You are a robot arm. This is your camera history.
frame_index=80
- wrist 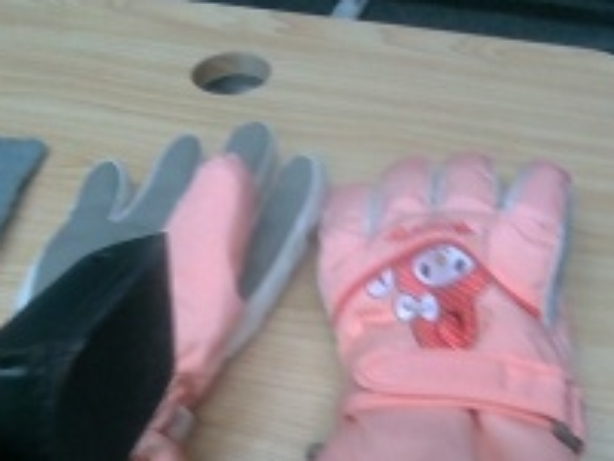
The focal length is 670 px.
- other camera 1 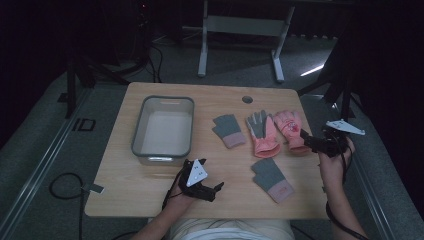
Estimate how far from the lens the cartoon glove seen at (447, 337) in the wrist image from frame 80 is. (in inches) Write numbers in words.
Nine inches
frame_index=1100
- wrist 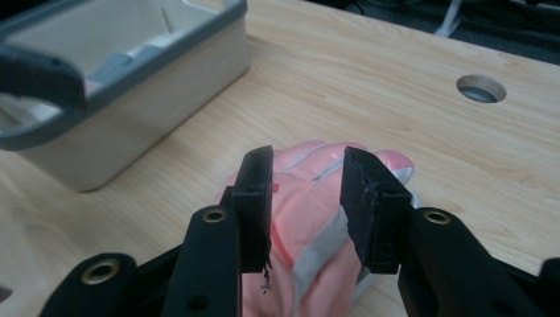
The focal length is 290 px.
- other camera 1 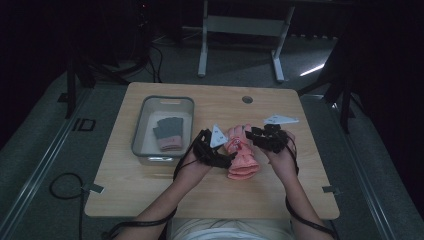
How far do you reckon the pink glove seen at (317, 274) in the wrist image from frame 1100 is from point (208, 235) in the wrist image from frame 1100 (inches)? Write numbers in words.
Four inches
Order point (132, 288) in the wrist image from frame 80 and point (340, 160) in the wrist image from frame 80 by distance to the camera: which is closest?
Point (132, 288) in the wrist image from frame 80
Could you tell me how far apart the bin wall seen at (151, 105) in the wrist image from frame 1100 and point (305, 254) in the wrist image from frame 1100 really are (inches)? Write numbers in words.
Eight inches
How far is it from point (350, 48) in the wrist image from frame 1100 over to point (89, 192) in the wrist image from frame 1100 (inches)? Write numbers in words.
Fourteen inches
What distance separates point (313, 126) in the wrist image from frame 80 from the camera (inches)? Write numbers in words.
Fifteen inches
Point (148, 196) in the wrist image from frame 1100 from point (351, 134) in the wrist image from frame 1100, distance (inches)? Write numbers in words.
Eight inches
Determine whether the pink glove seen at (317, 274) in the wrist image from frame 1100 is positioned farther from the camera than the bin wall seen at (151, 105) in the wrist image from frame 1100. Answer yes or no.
No
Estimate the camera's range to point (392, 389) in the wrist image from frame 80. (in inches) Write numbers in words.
Eight inches
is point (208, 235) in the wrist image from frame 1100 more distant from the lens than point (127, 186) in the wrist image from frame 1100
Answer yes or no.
No
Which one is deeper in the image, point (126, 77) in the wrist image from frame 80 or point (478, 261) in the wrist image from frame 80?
Point (126, 77) in the wrist image from frame 80
